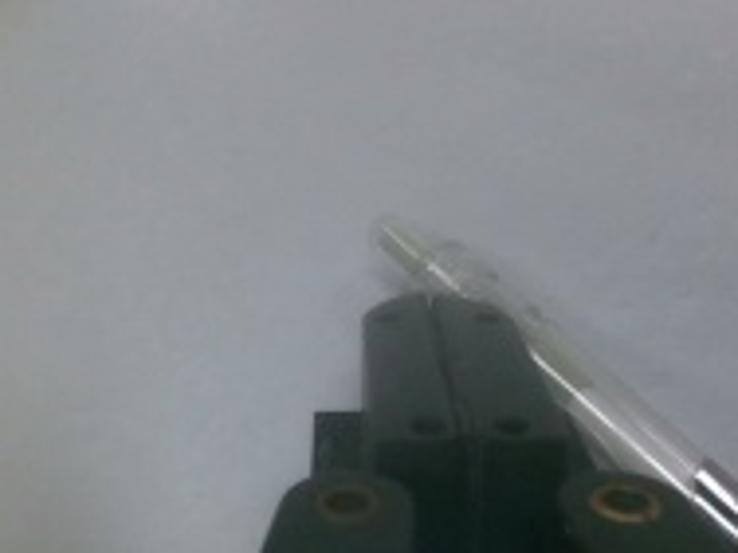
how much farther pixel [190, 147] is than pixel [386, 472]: 71 millimeters
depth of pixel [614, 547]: 63 millimeters
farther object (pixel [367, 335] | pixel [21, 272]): pixel [21, 272]
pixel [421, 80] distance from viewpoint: 144 millimeters
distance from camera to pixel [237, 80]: 152 millimeters
